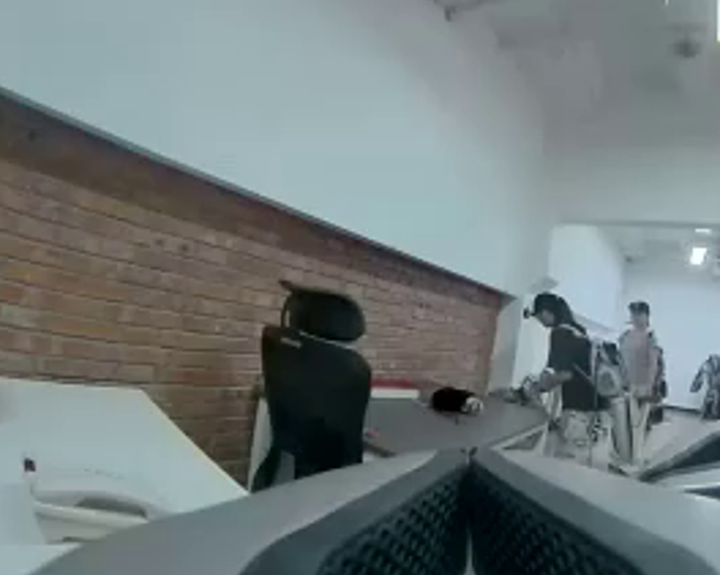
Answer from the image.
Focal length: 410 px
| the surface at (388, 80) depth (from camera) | 1.76m. |
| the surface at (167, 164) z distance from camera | 1.21m. |
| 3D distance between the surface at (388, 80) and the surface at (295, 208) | 0.78m. |
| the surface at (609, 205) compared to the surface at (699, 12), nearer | The surface at (699, 12). |
